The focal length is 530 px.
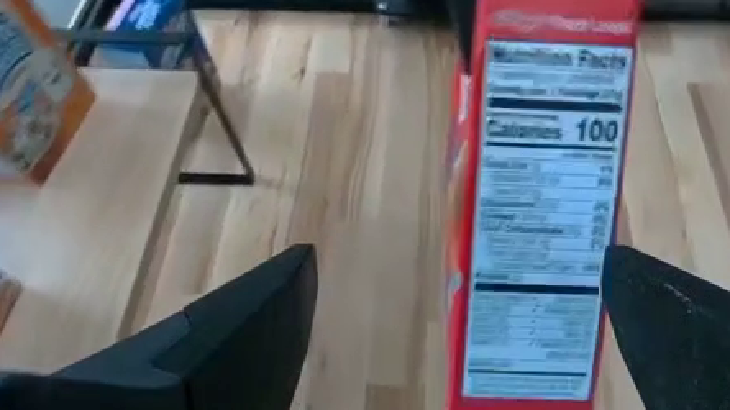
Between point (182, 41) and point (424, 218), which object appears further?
point (424, 218)

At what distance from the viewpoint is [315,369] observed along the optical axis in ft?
1.366

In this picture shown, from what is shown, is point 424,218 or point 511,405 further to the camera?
point 424,218

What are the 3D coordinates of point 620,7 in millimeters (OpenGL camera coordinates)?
(61, 47, -119)

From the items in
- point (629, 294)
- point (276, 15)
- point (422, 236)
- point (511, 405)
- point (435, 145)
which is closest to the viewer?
point (629, 294)

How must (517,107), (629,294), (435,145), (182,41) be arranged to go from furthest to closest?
(435,145) > (182,41) > (517,107) > (629,294)

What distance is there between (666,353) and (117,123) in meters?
0.350

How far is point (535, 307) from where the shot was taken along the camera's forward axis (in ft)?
0.469

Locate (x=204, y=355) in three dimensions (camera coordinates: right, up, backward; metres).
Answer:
(-0.019, -0.018, -0.066)

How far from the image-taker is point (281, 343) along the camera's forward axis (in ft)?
0.287

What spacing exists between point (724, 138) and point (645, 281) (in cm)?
50.9

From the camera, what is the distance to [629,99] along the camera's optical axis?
0.125 meters

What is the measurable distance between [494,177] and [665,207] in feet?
1.311

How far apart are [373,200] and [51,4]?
78.21 inches

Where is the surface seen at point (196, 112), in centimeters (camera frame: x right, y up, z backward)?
(-11.2, 6.3, -36.6)

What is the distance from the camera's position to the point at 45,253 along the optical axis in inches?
12.31

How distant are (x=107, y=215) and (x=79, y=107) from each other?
0.080 metres

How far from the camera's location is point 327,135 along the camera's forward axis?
1.708ft

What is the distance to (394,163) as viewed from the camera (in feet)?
1.638

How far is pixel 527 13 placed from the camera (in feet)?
0.401

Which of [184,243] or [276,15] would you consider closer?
[184,243]

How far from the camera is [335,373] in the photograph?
41.4cm

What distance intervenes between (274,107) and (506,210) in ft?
1.433
